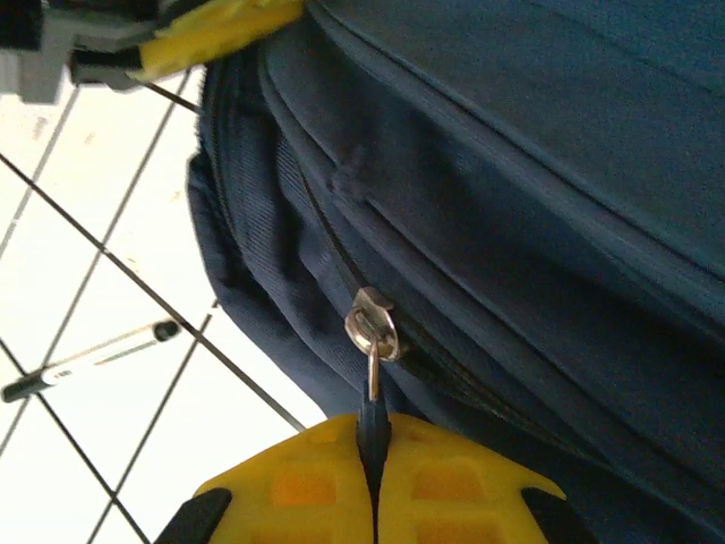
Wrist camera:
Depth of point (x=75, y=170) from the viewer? 29.3 centimeters
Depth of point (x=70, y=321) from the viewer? 27.2 centimeters
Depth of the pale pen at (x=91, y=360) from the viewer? 25.7 centimeters
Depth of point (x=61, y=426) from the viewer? 26.2 centimeters
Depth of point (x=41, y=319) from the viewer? 28.5 centimeters
